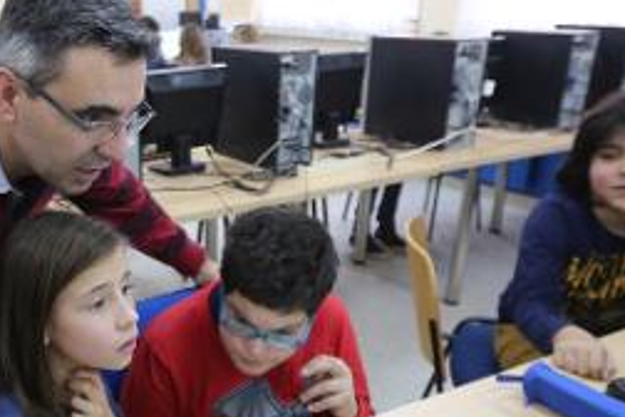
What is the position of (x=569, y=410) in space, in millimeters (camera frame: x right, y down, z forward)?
(390, 326, 1224)

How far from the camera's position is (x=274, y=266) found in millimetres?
1134

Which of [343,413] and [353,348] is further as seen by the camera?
[353,348]

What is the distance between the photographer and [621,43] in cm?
453

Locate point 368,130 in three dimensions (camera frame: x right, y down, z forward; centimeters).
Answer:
(25, -38, 392)

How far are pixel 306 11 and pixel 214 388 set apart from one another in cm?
627

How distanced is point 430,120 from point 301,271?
267 centimetres

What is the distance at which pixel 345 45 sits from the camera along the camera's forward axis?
6.73m

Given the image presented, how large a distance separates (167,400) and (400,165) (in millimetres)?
2349

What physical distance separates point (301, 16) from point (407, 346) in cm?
466

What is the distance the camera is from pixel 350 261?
4.24 m

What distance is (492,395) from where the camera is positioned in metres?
1.30

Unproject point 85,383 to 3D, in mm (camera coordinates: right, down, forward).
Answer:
(-334, 260, 993)

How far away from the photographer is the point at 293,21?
7241mm

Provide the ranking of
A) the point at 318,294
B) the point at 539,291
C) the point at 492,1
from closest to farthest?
the point at 318,294
the point at 539,291
the point at 492,1

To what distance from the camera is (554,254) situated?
1.83 metres

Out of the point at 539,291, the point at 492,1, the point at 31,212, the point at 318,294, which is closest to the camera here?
the point at 31,212

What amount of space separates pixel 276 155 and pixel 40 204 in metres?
1.92

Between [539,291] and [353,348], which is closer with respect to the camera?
[353,348]

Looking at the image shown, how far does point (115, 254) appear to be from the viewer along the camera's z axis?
3.25ft

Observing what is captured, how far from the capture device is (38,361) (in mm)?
916

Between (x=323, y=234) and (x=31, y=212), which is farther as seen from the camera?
(x=323, y=234)

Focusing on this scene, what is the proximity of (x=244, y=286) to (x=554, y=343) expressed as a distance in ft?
2.24
